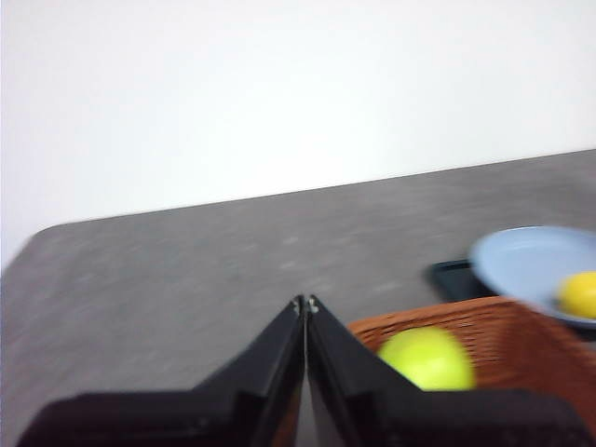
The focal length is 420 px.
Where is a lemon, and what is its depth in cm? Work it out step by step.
Position in the image: (581, 292)
Edges: (575, 274), (575, 317)
Apparent span = 317 - 274 = 43 px
True span: about 4.5 cm
Depth = focal length * true span / apparent span = 420 * 4.5 / 43 = 44.0 cm
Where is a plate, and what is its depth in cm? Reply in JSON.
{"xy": [521, 261], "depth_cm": 56.6}
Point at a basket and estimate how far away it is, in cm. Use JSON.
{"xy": [493, 344], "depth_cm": 41.0}
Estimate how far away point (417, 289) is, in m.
0.54
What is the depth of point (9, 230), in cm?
75.1
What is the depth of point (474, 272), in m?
0.56
